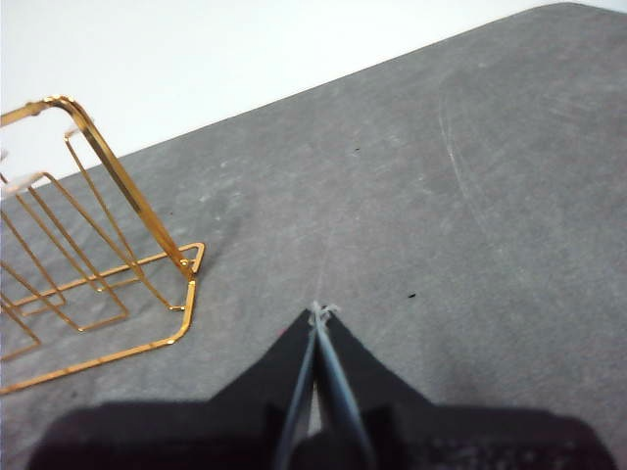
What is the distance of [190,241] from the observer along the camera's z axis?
0.442m

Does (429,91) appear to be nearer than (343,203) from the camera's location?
No

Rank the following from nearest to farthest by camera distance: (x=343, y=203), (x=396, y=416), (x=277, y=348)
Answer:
(x=396, y=416) < (x=277, y=348) < (x=343, y=203)

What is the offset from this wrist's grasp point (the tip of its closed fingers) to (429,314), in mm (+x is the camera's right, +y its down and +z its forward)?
(67, 24, 138)

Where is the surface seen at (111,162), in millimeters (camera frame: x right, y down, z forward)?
(-143, -49, 302)

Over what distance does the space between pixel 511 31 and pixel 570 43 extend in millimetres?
121

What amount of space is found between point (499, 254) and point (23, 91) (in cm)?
74.3

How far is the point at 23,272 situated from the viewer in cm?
50.2

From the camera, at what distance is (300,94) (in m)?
0.717

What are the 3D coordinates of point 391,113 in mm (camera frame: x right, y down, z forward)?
(85, -147, 539)

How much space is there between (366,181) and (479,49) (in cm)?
33.5

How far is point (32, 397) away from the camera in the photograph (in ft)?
1.070

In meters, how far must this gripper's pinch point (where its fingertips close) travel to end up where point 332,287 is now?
0.186

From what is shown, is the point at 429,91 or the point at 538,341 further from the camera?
the point at 429,91

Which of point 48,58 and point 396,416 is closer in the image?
point 396,416

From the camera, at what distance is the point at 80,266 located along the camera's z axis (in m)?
0.467

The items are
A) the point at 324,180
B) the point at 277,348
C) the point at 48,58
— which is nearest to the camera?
the point at 277,348

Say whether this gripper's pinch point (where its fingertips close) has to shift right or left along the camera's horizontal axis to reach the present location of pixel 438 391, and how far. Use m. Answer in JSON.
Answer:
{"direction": "right", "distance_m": 0.061}

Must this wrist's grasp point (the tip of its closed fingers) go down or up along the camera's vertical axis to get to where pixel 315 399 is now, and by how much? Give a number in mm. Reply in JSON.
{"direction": "down", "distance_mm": 67}

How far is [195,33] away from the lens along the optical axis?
0.672 meters

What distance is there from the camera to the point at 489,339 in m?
0.245

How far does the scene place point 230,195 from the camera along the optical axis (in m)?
0.497

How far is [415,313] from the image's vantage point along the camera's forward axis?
0.904 ft

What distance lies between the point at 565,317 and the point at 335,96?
494 millimetres

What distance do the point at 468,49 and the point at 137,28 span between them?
486mm

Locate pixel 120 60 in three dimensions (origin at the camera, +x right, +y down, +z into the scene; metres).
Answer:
(-0.309, -0.266, 0.681)
